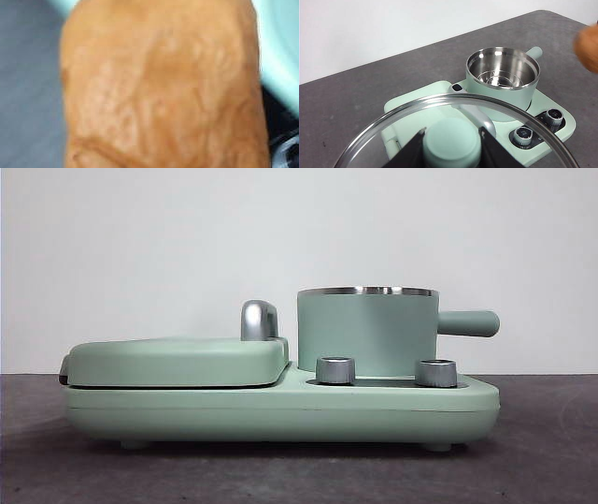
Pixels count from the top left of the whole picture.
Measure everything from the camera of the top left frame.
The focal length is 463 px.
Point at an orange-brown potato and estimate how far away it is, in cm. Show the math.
Location: (165, 135)
Endpoints: (66, 144), (267, 136)
Apparent span = sqrt((267 - 66)**2 + (144 - 136)**2) = 201 px
Physical span ~ 4.5 cm
Distance from the camera = focal length * physical span / apparent span = 463 * 4.5 / 201 = 10.4 cm
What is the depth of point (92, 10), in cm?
10.4
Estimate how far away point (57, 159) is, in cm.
38.9
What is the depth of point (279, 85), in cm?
33.7
